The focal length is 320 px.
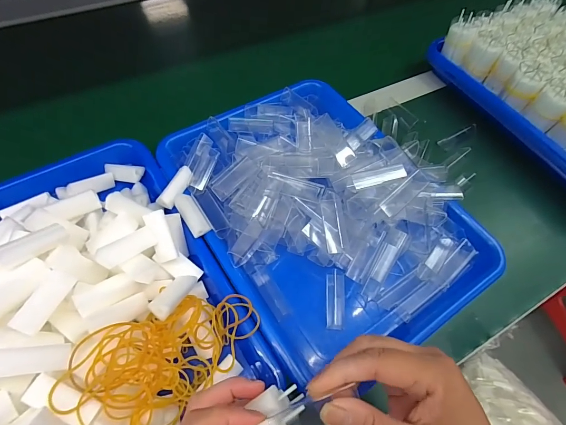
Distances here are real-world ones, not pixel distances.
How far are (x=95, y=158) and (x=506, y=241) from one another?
0.493m

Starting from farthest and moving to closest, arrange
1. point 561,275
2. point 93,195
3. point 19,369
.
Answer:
point 561,275 > point 93,195 > point 19,369

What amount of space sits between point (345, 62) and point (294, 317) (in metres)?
0.421

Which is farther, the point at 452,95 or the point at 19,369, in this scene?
the point at 452,95

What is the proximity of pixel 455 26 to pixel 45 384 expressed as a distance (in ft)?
1.958

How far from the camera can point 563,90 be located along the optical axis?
0.381 meters

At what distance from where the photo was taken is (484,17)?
1.503 feet

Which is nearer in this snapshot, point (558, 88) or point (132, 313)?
point (132, 313)

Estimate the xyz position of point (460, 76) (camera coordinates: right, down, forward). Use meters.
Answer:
(0.254, -0.194, 0.464)

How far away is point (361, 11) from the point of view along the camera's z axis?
0.506 m

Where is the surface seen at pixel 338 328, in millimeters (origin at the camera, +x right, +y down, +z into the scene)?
(52, 108, 304)

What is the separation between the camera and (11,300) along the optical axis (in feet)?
0.753

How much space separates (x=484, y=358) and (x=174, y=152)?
0.955m

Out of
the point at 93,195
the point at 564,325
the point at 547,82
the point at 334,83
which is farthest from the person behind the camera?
the point at 564,325

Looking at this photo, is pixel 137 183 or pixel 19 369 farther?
pixel 137 183

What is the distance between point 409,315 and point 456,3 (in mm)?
470

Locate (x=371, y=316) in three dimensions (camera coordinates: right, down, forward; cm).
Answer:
(8.6, 10.1, 31.3)

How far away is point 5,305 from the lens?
0.745ft

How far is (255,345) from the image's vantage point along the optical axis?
0.277 metres

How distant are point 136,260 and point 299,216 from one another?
6.18 inches

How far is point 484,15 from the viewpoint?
0.460 m

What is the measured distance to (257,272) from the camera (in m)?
0.324

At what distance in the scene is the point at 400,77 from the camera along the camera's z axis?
0.513 m
